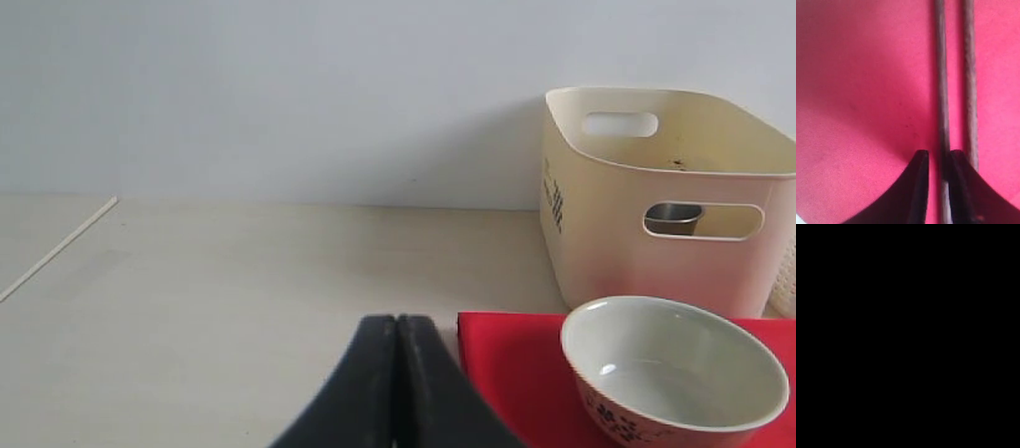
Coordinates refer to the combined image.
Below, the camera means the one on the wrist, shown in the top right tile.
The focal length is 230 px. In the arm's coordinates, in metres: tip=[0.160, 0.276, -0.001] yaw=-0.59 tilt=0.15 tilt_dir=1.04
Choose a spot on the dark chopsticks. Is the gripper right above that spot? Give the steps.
Dark chopsticks: pixel (940, 70)
Spot straight below the gripper: (936, 149)
Gap right in the image ~ 0.001 m
Gap up in the image ~ 0.047 m
Image right, in the arm's axes = (cos(yaw), sin(yaw)) = (cos(-0.59), sin(-0.59)) = (0.831, -0.556)
Image up, in the arm's axes = (-sin(yaw), cos(yaw)) = (0.556, 0.831)
Move = gap right * image right + gap up * image up = 0.001 * (0.831, -0.556) + 0.047 * (0.556, 0.831) = (0.027, 0.039) m
Goal = tip + move = (0.160, 0.276) + (0.027, 0.039) = (0.187, 0.315) m
Length of the move = sqrt(0.027**2 + 0.039**2) = 0.047 m
Lined up (within 0.02 m)? 0.047 >= 0.02, so no
